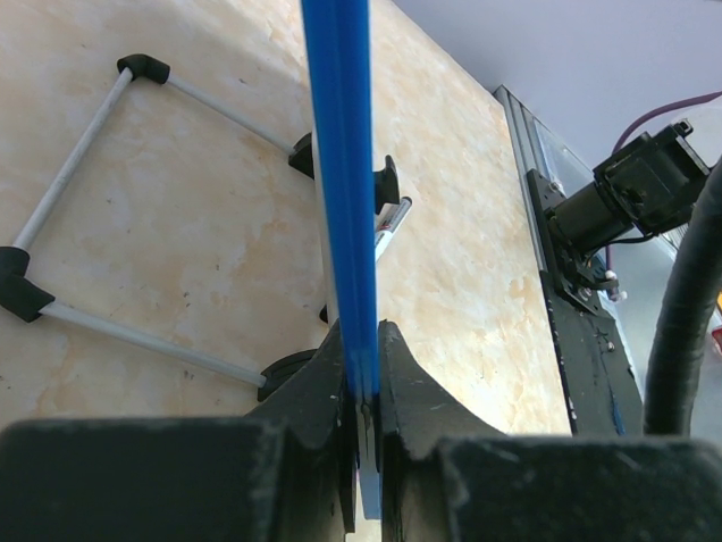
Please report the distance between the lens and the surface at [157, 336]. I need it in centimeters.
18.6 cm
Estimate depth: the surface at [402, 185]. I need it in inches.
14.7 in
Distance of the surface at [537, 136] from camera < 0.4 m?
no
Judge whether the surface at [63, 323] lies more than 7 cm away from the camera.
yes
